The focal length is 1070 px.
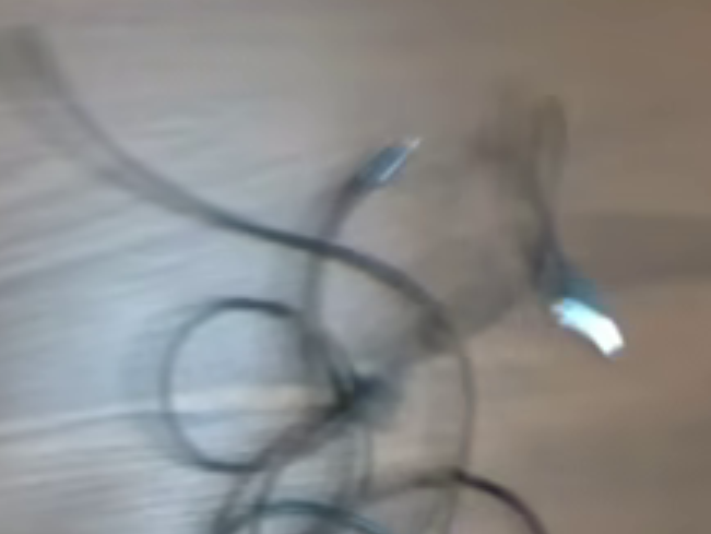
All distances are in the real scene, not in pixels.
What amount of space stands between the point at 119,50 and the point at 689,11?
0.333 metres

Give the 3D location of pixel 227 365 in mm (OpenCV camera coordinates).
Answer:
(-60, 46, 501)

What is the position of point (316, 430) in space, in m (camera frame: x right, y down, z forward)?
(-0.019, 0.078, 0.510)

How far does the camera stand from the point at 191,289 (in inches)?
19.77

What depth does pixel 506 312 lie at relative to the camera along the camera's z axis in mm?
552

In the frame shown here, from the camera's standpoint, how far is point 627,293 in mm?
577

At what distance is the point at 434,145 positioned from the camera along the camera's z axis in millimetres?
556

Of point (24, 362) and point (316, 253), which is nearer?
point (24, 362)

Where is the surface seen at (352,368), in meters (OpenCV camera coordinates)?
(-0.002, 0.050, 0.520)

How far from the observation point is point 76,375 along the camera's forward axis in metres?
0.479

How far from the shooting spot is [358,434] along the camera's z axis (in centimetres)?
51.6

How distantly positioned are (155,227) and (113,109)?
2.36 inches

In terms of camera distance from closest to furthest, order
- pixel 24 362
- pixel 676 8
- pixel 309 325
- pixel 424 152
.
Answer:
pixel 24 362
pixel 309 325
pixel 424 152
pixel 676 8

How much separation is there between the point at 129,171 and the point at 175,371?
3.80 inches

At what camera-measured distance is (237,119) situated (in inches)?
20.62

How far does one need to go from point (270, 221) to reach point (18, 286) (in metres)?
0.122

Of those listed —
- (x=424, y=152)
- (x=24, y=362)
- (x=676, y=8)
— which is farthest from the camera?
(x=676, y=8)

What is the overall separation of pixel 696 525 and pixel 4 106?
41.0 cm

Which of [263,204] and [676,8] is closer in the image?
[263,204]

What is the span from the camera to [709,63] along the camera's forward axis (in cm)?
62.2

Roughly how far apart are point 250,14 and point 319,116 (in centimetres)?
6.1

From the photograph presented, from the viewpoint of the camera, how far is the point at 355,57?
0.550 meters

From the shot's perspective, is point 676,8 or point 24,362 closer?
point 24,362
